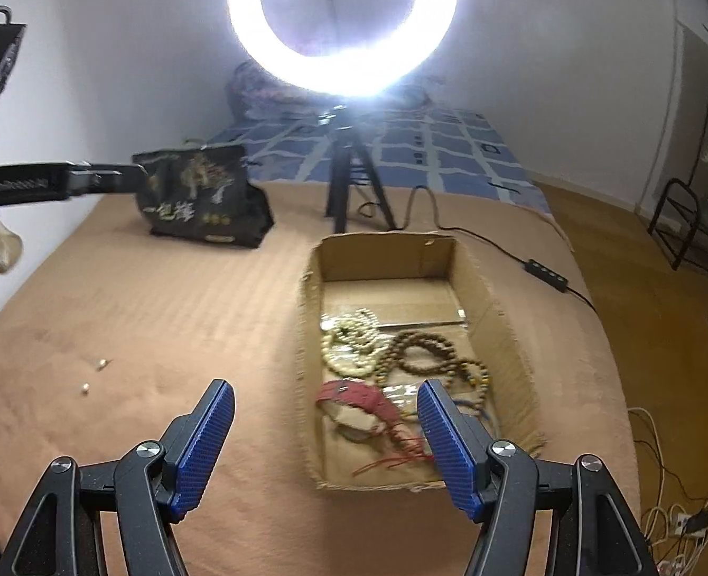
Looking at pixel column 474, row 483 and pixel column 361, row 349, the one further back is pixel column 361, row 349.
The estimated depth of pixel column 534, row 256 from the camera is 45.2 cm.
The image puts pixel column 484, row 152 at a depth of 85.4 cm.
The estimated distance from pixel column 361, row 349 to pixel column 555, row 426 is 21.5 cm.
The z-distance from the camera to pixel column 449, row 436 is 8.5 cm.
